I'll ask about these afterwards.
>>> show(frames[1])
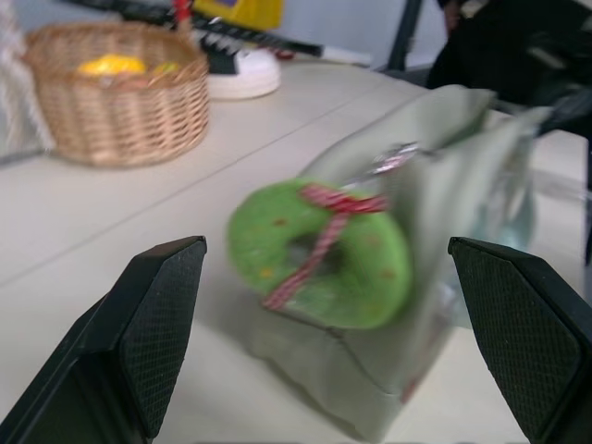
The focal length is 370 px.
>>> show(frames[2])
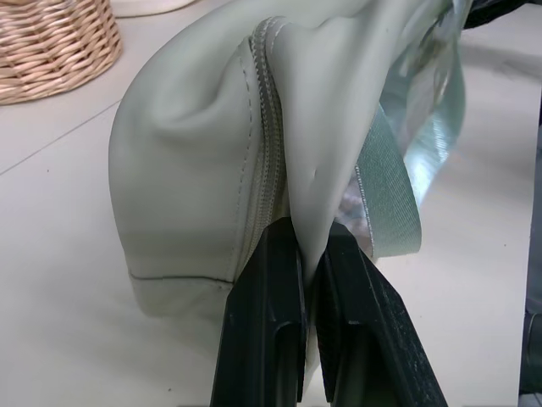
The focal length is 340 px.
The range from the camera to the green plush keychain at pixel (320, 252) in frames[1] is 150 mm.
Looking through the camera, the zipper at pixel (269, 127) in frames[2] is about 88 mm away.
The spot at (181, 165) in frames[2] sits 99 mm from the camera.
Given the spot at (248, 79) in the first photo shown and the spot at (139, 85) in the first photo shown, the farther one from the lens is the spot at (248, 79) in the first photo shown.
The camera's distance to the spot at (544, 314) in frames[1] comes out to 65 mm.
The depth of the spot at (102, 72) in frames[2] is 361 mm.
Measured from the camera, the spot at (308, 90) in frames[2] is 78 mm away.
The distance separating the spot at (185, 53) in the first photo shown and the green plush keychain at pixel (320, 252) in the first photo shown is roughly 407 mm.
